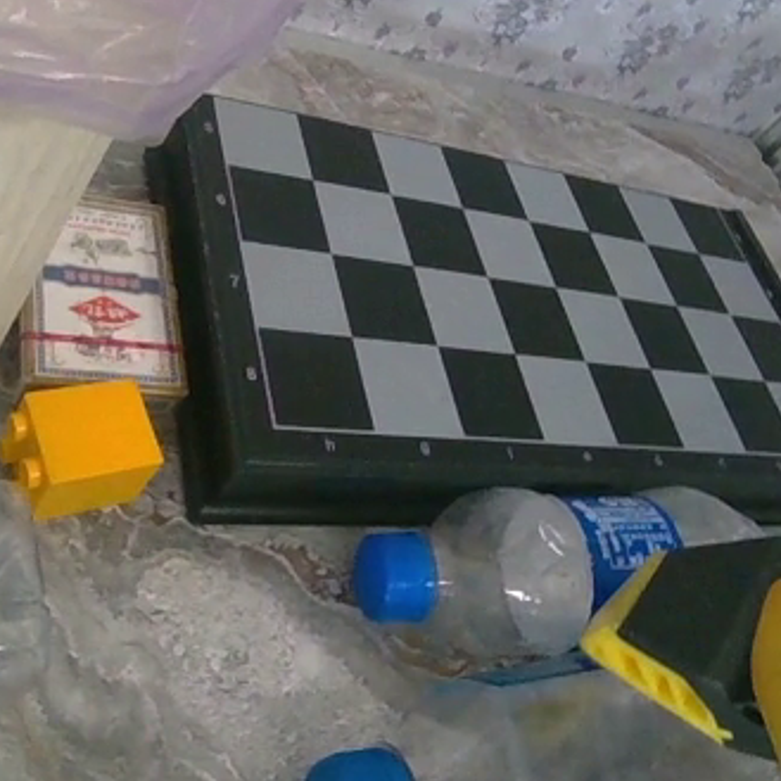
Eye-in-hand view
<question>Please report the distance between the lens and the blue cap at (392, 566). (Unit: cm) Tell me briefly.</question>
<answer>Looks like 31.0 centimeters.</answer>
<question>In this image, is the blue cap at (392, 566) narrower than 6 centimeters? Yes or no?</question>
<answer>yes</answer>
